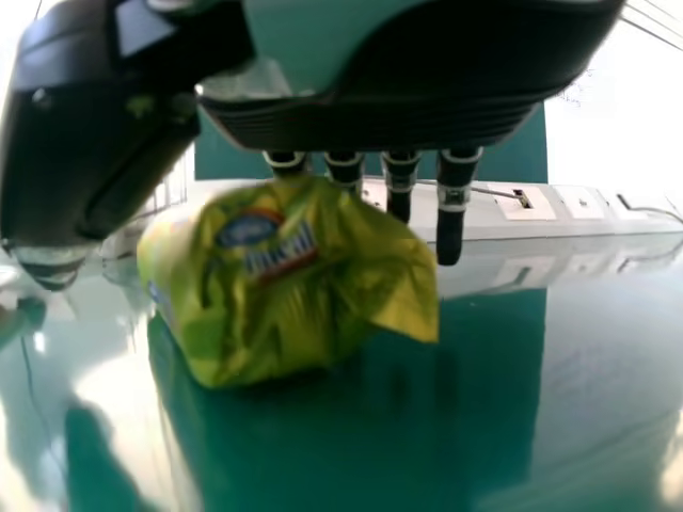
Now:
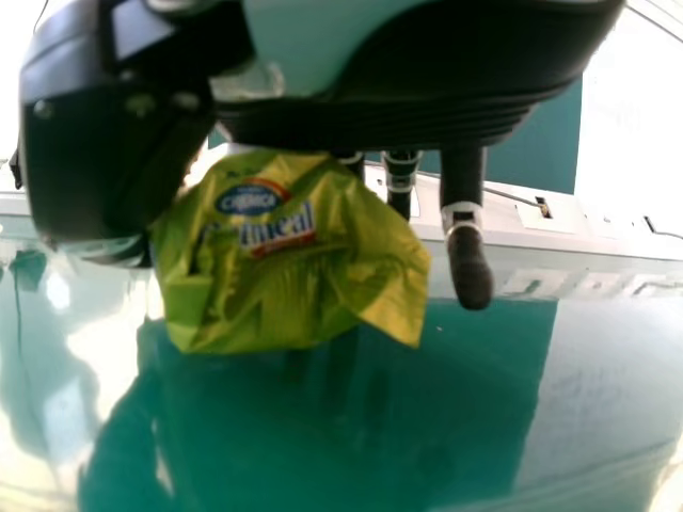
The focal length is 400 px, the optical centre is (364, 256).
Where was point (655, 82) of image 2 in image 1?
[613, 66]
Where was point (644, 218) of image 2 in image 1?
[617, 196]
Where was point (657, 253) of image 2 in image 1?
[635, 228]
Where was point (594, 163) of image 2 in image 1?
[564, 151]
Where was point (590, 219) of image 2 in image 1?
[567, 203]
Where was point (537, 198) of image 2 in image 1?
[514, 191]
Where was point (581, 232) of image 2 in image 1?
[560, 217]
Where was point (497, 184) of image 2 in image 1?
[476, 182]
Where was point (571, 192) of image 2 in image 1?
[545, 181]
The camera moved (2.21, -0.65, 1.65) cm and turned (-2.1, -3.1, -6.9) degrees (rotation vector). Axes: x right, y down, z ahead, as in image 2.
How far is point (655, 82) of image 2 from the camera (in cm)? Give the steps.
In image 1: (613, 66)
Lens distortion: too large to triangulate
Depth by eye: about 73.0 cm
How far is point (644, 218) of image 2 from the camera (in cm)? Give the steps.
In image 1: (617, 196)
Lens distortion: too large to triangulate
Depth by eye: about 70.3 cm
